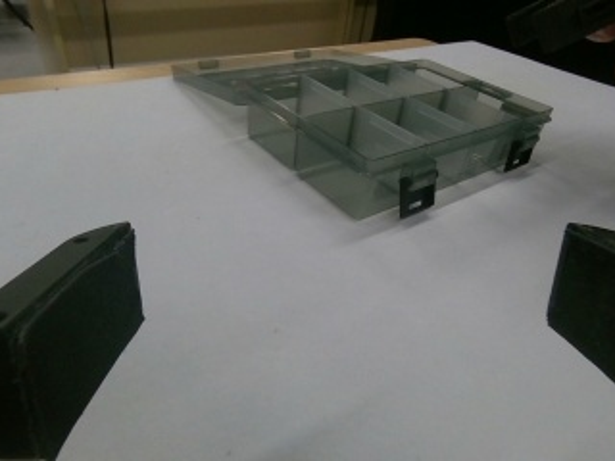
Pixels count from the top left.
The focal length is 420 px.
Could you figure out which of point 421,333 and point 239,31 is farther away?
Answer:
point 239,31
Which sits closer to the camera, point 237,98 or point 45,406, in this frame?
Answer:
point 45,406
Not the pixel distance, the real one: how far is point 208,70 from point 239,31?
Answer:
1.358 m
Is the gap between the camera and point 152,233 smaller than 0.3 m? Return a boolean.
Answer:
true
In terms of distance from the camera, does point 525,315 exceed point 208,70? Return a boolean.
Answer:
false
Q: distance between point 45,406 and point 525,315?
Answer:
0.203 m
